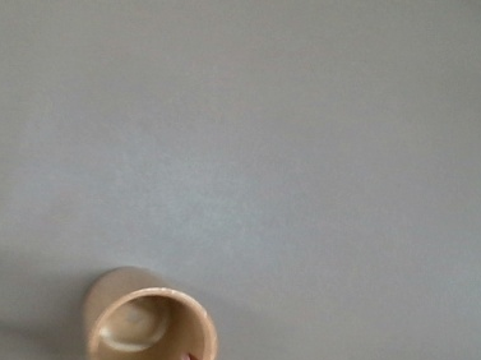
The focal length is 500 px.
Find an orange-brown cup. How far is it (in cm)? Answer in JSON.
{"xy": [142, 322], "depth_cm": 39.3}
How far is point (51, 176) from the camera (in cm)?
39.3
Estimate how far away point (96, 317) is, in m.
0.305
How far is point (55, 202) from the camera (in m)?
0.395
